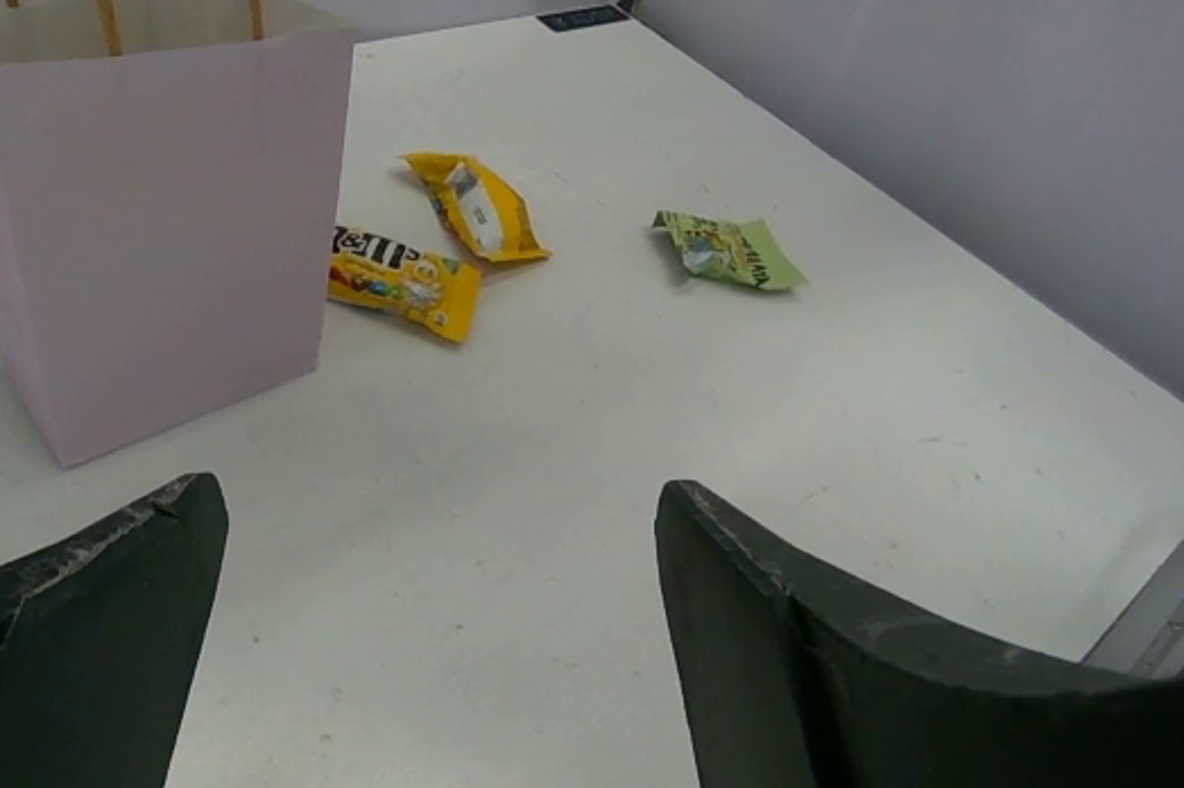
How wide should I open the fingers to get around the yellow snack packet located at (476, 202)? Use cm. No need to be exact. Number only. Answer: 5
How distant is the crinkly green snack packet located at (718, 252) from the yellow snack packet located at (476, 202)? Use cm. No need to be exact. Number only. Answer: 18
Which would the camera see as farther away: the bag located at (139, 127) or the crinkly green snack packet located at (718, 252)? Answer: crinkly green snack packet
What distance is the yellow snack packet located at (476, 202) from the camera at? Use cm. No need to be exact. Number only. Answer: 61
